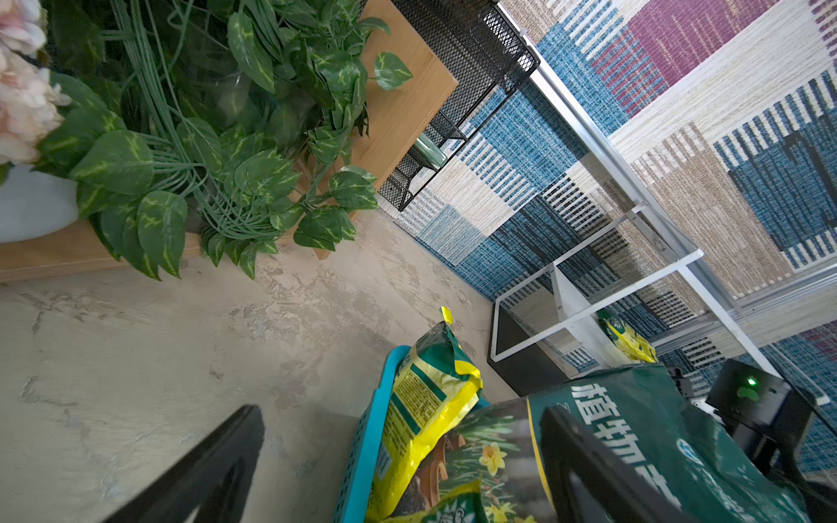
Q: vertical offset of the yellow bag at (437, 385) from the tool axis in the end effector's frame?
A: down: 4.7 inches
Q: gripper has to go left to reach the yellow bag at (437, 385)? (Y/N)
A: N
